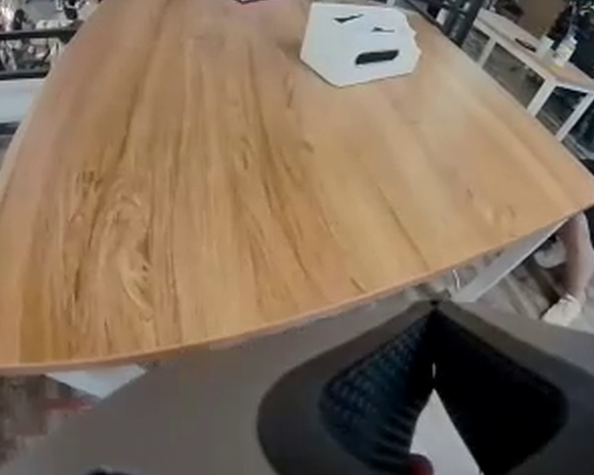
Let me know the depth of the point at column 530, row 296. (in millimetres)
1145
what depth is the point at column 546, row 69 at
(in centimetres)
105.5
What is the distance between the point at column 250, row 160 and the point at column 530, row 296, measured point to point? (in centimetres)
139.9
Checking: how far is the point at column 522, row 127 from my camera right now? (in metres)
0.527
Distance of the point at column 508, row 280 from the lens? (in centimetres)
118.7
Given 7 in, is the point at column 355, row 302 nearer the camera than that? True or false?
False
